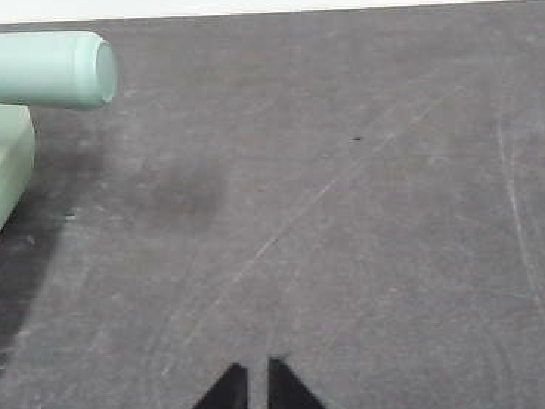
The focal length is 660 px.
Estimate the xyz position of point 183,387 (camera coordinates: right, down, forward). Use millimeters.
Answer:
(-37, 76, 272)

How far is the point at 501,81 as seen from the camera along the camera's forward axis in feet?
1.76

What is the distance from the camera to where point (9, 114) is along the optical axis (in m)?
0.36

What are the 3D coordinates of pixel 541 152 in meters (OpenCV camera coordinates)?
(0.172, -0.033, 0.435)

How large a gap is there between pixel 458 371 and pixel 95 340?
0.521 ft

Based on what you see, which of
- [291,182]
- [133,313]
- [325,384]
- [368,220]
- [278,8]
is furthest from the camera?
[278,8]

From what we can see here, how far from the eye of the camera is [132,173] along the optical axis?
1.391ft

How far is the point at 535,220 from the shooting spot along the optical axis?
1.215ft

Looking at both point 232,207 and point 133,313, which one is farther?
point 232,207

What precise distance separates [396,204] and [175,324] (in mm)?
153

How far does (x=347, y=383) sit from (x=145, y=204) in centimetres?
17.6

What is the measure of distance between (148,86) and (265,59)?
0.362ft

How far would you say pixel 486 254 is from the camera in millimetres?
345

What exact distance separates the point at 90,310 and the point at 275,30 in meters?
0.42

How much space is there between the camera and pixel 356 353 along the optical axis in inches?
11.32

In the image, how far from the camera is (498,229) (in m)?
0.36

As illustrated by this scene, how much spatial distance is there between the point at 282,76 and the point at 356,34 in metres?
0.12

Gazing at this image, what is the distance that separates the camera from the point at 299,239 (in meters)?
0.36

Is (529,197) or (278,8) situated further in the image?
(278,8)

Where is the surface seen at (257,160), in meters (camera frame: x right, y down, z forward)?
(-0.010, -0.029, 0.434)

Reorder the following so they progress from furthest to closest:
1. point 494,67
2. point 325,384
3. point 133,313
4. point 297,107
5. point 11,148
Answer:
point 494,67 → point 297,107 → point 11,148 → point 133,313 → point 325,384

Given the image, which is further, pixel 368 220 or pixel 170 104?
pixel 170 104

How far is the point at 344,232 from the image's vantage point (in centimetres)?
36.4
